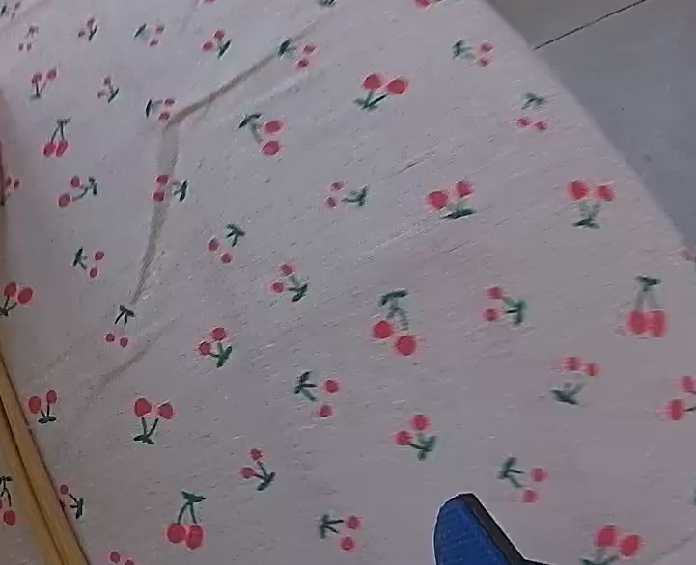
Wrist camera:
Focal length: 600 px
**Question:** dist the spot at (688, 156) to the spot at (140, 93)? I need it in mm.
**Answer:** About 426 millimetres

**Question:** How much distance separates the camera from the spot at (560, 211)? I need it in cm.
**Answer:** About 17.0 centimetres

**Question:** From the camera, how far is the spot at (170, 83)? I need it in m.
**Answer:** About 0.207 metres

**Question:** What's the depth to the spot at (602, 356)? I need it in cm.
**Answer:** About 15.8 centimetres

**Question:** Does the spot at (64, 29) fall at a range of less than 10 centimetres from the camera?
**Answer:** No

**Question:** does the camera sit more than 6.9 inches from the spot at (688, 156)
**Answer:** Yes

